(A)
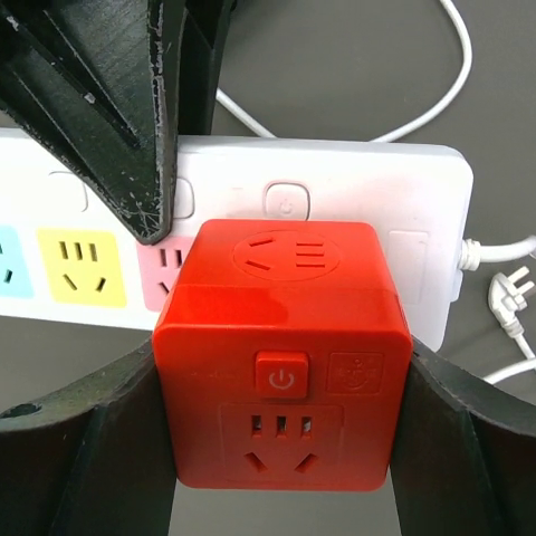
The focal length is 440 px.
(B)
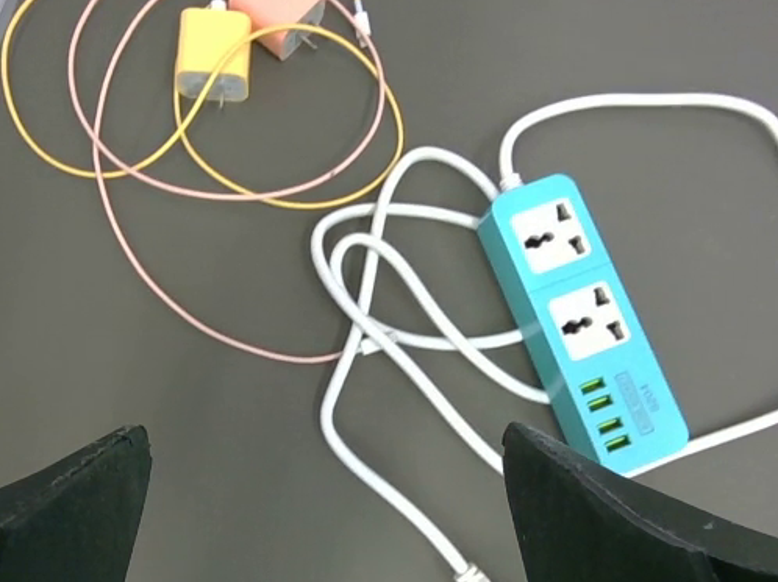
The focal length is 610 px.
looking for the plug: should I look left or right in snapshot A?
right

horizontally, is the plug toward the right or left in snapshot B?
left

